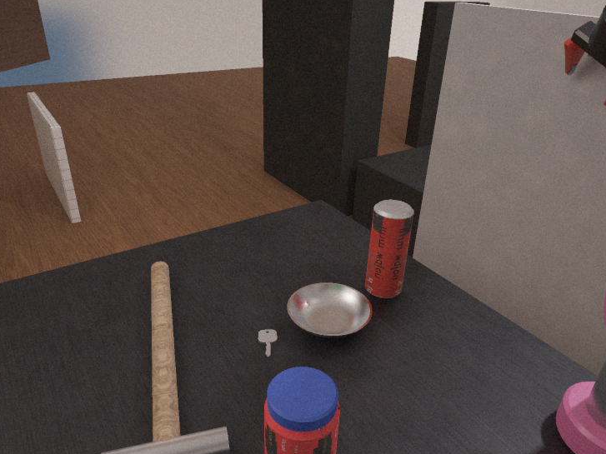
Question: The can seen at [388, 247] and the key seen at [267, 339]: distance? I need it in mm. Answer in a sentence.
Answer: A string stretched from the can seen at [388, 247] to the key seen at [267, 339] would measure 197 millimeters.

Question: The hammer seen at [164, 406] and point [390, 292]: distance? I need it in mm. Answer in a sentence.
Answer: A string stretched from the hammer seen at [164, 406] to point [390, 292] would measure 336 millimeters.

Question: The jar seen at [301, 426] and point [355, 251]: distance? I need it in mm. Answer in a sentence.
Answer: A string stretched from the jar seen at [301, 426] to point [355, 251] would measure 440 millimeters.

